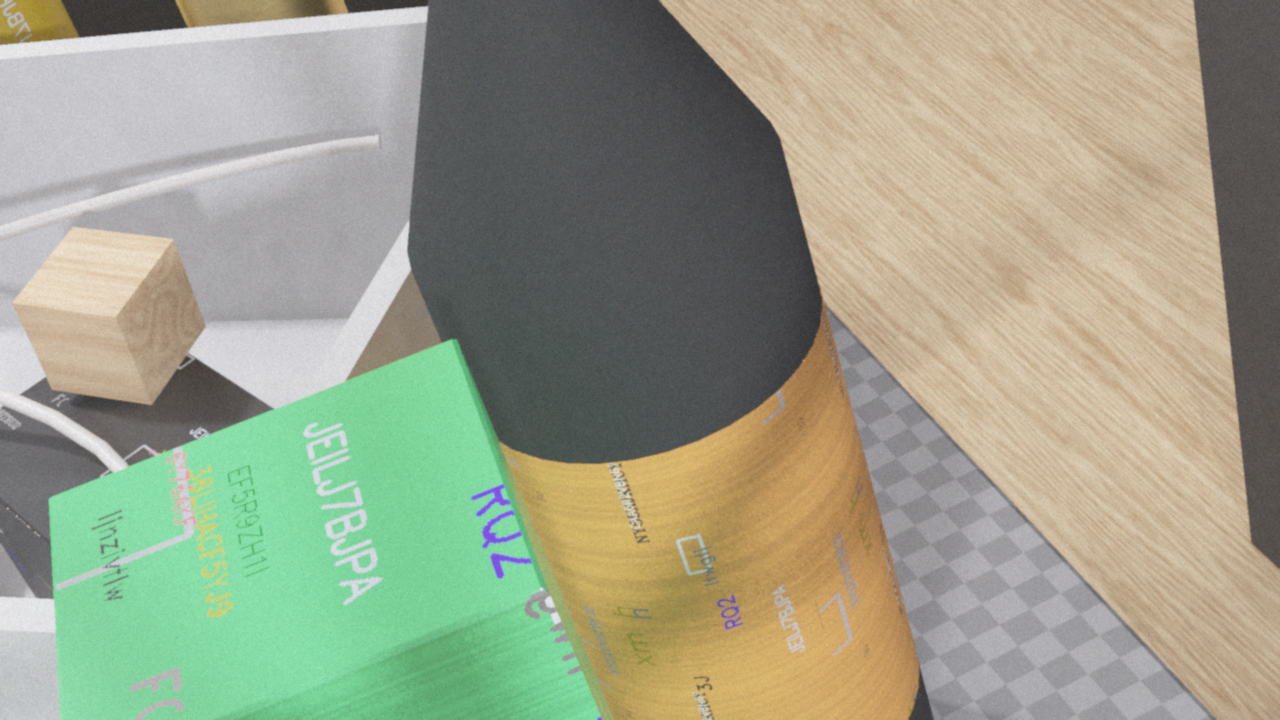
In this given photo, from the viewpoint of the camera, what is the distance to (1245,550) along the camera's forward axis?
132.1 cm

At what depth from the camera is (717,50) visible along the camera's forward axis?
6.631ft

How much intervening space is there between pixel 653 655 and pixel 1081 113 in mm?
1433

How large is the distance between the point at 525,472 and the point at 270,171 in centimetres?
31.2

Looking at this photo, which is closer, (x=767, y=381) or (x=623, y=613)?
(x=767, y=381)

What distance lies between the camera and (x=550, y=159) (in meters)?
0.348

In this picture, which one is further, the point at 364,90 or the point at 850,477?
the point at 364,90

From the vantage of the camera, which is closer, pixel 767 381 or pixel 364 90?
pixel 767 381

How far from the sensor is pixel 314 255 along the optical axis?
2.275ft

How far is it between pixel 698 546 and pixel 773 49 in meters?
1.644

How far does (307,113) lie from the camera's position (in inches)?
25.60

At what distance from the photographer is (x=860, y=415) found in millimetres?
601

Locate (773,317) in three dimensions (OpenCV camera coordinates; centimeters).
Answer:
(2.5, -0.8, 37.5)

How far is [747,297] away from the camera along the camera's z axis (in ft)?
1.204

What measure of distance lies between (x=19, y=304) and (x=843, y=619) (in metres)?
0.264

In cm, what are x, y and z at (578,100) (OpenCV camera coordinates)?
(-1.1, -4.5, 34.6)

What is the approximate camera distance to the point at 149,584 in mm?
300

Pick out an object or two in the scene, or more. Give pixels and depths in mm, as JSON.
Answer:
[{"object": "block", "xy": [111, 314], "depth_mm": 545}]
